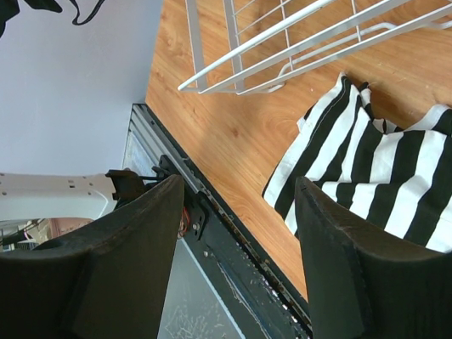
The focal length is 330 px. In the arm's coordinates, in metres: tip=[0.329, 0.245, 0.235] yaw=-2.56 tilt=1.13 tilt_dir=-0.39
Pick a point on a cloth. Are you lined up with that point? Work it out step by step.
Cloth: pixel (440, 182)
Spot straight below the gripper: (428, 161)
Gap right in the image ≈ 0.011 m
Gap up in the image ≈ -0.017 m
Image right, in the arm's axes = (cos(yaw), sin(yaw)) = (cos(-2.56), sin(-2.56)) = (-0.836, -0.549)
Image up, in the arm's axes = (-sin(yaw), cos(yaw)) = (0.549, -0.836)
Move = gap right × image right + gap up × image up = 0.011 × (-0.836, -0.549) + (-0.017) × (0.549, -0.836) = (-0.019, 0.008) m
Goal = tip + move = (0.329, 0.245) + (-0.019, 0.008) = (0.310, 0.253) m
Distance to move = √((-0.019)² + 0.008²) = 0.021 m
Lined up (within 0.02 m)? 0.021 ≥ 0.02, so no
